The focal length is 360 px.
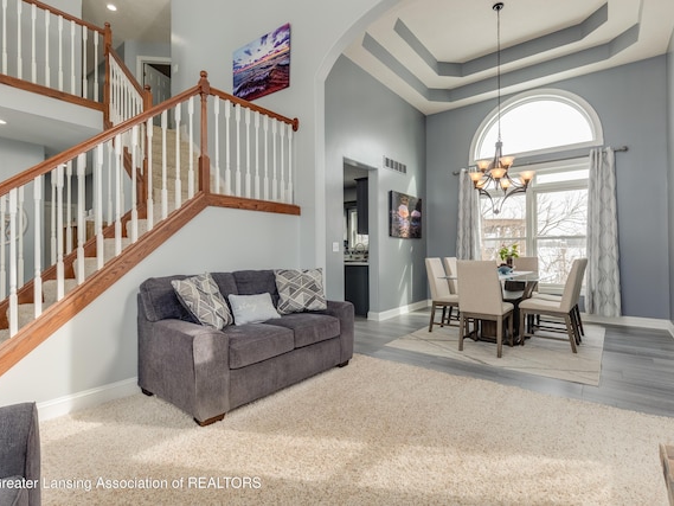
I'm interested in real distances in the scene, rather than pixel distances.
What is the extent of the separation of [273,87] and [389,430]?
151 inches

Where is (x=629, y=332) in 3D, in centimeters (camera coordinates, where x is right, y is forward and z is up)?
(372, 458, -101)

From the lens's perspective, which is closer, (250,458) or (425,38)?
(250,458)

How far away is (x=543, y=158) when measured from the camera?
5786 millimetres

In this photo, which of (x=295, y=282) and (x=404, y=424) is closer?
(x=404, y=424)

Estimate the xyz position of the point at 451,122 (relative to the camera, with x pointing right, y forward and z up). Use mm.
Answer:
(2171, 6764, 2462)

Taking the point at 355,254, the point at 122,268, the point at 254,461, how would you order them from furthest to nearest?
the point at 355,254 → the point at 122,268 → the point at 254,461

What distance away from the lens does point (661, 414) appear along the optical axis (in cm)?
232

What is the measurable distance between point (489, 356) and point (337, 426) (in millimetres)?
2093

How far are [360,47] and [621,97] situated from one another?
151 inches

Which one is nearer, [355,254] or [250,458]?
[250,458]

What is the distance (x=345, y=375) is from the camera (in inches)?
119

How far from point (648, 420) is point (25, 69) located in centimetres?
694

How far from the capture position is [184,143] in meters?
5.24

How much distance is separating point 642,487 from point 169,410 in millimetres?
2583

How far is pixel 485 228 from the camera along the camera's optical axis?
6.54 meters

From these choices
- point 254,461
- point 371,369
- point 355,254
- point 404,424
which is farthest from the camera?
point 355,254

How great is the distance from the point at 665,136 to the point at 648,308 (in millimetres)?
2326

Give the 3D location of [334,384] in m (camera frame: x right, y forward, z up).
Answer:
(-0.02, 2.80, -1.03)

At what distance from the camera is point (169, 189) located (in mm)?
4122

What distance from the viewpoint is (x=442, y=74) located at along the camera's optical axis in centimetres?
585

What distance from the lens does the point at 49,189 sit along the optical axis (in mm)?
5541

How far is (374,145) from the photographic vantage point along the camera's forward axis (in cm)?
557
